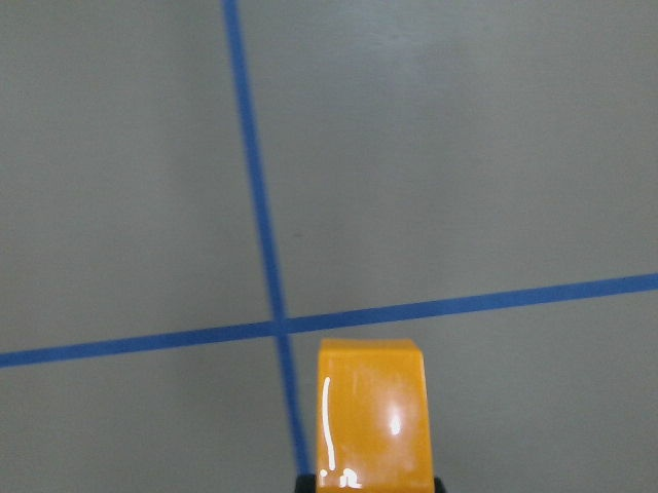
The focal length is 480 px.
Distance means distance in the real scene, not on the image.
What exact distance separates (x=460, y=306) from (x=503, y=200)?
6.9cm

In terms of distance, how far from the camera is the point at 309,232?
0.298 meters

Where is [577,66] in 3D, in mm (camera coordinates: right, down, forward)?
(146, -106, 280)

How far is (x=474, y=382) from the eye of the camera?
0.964 feet

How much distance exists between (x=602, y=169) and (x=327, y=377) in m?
0.233

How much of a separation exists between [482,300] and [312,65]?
0.587 ft

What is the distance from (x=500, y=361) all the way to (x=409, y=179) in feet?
0.409

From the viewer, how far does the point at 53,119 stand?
309 mm

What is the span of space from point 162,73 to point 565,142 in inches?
9.91

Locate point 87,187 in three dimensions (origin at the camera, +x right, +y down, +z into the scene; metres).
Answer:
(-0.158, -0.038, 0.309)

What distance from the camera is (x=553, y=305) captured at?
28.8 centimetres

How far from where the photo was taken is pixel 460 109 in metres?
0.287

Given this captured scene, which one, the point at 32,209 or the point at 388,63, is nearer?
the point at 388,63

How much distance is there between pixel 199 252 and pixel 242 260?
28mm

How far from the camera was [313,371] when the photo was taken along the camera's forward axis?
11.88 inches

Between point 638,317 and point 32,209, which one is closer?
point 638,317

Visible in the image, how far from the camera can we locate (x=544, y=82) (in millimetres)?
282

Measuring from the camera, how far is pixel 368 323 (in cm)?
29.8

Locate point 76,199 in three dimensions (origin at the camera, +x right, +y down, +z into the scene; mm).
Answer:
(-166, -30, 311)

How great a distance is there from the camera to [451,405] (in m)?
0.296

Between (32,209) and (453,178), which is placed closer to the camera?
(453,178)
